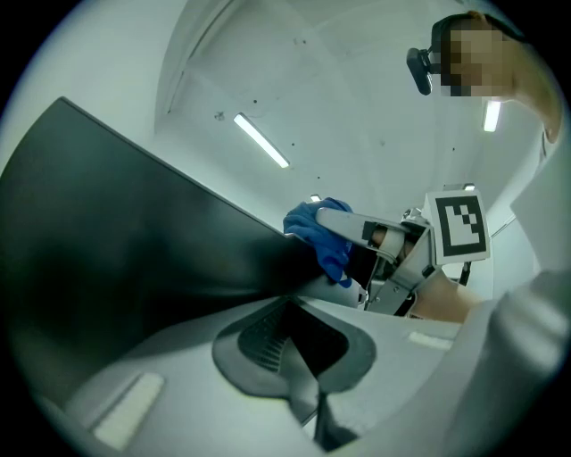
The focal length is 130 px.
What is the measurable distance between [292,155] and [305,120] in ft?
2.866

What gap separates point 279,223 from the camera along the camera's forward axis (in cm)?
404.5

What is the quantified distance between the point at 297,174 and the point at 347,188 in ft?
4.258

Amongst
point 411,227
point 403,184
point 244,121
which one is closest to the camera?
point 411,227

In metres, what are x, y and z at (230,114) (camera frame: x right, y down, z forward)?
(-1.056, -2.157, 1.982)

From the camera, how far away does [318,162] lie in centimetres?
271.3

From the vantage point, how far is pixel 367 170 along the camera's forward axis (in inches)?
95.87

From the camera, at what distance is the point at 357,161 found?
232.7 cm

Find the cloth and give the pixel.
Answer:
(314, 231)

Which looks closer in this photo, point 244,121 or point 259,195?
point 244,121

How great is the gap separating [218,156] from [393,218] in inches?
194.45

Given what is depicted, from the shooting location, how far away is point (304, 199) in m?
3.986

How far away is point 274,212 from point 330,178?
1808 mm

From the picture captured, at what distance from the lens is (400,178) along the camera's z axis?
2.205 m

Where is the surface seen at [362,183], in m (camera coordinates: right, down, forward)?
(1.757, -1.052, 2.791)

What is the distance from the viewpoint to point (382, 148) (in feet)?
6.121

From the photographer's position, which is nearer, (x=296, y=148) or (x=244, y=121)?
(x=244, y=121)

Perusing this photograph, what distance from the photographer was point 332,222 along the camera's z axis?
14.2 centimetres
